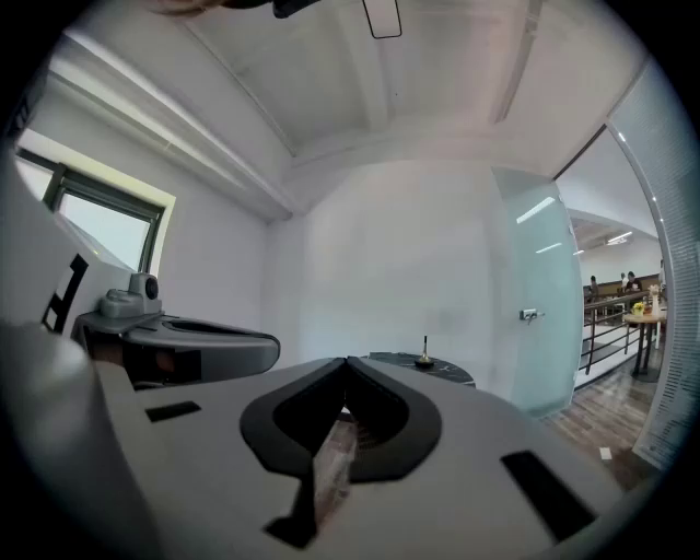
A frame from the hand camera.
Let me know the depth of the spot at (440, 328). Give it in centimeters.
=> 116.5 centimeters
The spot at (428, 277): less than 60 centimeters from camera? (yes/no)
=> no
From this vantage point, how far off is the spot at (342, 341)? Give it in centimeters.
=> 137.0 centimeters
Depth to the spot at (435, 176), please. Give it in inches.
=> 51.7 inches
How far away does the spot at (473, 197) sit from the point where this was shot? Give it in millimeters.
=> 1194 millimeters
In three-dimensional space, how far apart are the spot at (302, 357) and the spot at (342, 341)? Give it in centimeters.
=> 45.7 centimeters
